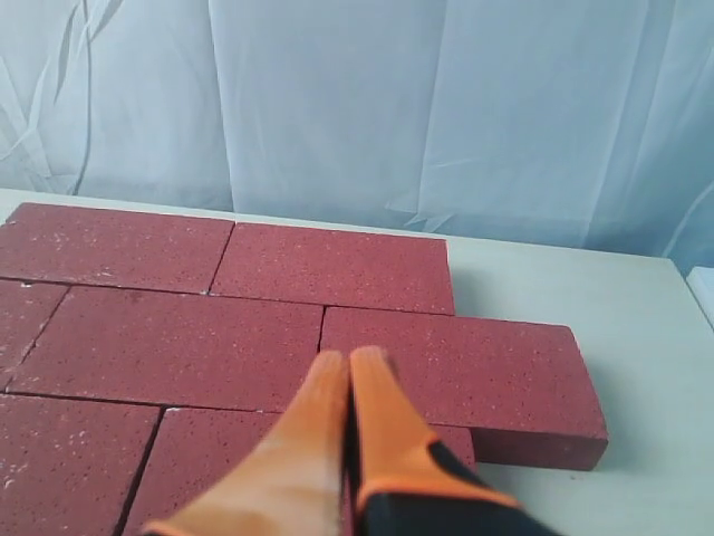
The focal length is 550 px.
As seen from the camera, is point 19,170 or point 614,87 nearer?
point 614,87

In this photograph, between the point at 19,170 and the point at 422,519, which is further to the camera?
the point at 19,170

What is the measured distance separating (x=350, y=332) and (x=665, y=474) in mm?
293

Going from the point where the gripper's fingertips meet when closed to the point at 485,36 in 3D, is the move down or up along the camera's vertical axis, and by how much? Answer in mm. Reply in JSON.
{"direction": "up", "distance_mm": 245}

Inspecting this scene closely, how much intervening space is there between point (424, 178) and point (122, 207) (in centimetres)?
40.1

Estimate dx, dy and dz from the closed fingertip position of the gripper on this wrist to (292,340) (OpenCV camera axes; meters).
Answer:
(-0.055, 0.053, 0.371)

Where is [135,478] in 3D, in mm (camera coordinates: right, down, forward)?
(-154, 163, 388)

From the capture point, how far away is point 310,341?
0.49 m

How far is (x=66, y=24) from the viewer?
0.62 m

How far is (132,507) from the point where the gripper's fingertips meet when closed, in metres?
0.33

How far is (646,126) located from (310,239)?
38.7cm

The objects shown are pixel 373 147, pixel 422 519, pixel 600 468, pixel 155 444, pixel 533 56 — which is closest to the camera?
pixel 422 519

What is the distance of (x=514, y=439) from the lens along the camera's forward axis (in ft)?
1.46

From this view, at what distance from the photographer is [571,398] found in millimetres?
464

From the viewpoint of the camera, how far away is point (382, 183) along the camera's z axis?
692mm

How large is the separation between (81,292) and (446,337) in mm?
343

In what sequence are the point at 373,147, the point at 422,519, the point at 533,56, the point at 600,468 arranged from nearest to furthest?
the point at 422,519 → the point at 600,468 → the point at 533,56 → the point at 373,147

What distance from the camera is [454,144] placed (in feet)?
2.13

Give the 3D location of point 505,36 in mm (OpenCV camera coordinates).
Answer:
(154, -212, 565)

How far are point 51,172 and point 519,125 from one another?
610 millimetres

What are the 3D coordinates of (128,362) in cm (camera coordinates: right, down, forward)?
(-18.9, 9.8, 46.2)

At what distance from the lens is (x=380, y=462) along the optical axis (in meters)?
0.08

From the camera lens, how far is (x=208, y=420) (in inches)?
16.71

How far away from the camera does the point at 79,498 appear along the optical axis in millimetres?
375

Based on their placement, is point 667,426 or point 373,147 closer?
point 667,426

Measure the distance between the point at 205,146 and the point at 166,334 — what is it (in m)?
0.29

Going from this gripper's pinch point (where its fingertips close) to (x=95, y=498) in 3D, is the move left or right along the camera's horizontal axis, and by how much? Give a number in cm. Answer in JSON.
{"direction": "left", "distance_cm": 17.5}
